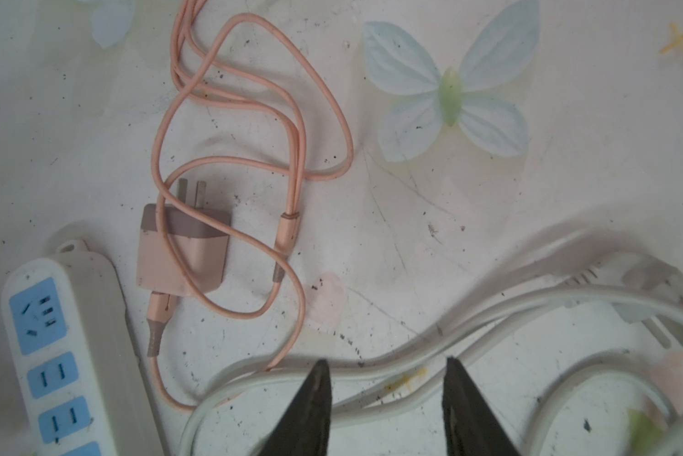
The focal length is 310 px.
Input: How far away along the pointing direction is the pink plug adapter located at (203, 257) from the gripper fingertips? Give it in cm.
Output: About 8.2 centimetres.
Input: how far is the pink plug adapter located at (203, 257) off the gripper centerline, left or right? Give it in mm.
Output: Left 102 millimetres.
